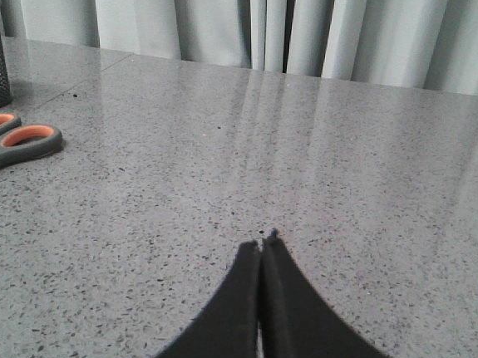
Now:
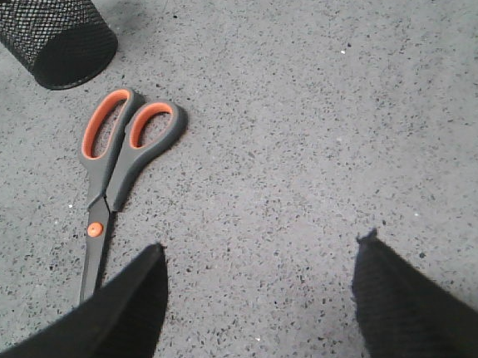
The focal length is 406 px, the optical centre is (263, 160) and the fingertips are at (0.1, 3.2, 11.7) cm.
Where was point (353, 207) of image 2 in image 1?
[208, 203]
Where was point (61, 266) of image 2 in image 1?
out of view
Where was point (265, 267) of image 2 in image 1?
[115, 234]
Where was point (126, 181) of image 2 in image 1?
out of view
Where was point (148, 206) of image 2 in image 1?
[0, 189]
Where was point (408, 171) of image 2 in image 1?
[256, 188]
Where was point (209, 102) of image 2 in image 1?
[90, 139]
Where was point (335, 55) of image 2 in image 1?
[207, 130]
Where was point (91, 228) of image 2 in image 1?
out of view
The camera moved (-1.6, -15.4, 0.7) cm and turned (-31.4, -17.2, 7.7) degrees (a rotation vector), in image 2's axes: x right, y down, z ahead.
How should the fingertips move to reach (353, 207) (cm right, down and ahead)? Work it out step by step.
Same point in image 1: (208, 203)
Lens distortion: small
With the camera's turn undone = (208, 203) rotated by (31.4, 17.2, -7.7) degrees = (325, -35)
Parallax in y = -35 − 207 = -242 px
Pixels from centre = -35 − 160 = -195 px
Depth = (focal length × move down − pixels from centre × move ahead) / parallax = (406 × (-15.4) − (-195) × 0.7) / (-242) = (-6252.4 − (-136.5)) / (-242) = -6115.9 / (-242) = 25.3 cm
Right of the camera = (x − centre x) × depth / focal length = (353 − 263) × 25.3 / 406 = 5.6 cm
Down from the camera = (y − centre y) × depth / focal length = (207 − 160) × 25.3 / 406 = 2.9 cm
From the fingertips = (right, down, depth) − fingertips = (5.6, 2.9, 25.3) − (0.1, 3.2, 11.7) = (5.5, -0.3, 13.6) cm
If I closed now, would that point be between the fingertips? no
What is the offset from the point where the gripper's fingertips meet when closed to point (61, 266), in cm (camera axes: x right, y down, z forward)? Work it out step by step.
Same point in image 1: out of view, so can't triangulate
Depth ≈ 27.2 cm
Right of the camera ≈ -13.3 cm
Down from the camera ≈ 7.0 cm
From the fingertips = (right, down, depth) − fingertips = (-13.3, 7.0, 27.2) − (0.1, 3.2, 11.7) = (-13.4, 3.8, 15.5) cm
If I closed now, would that point be between the fingertips? no
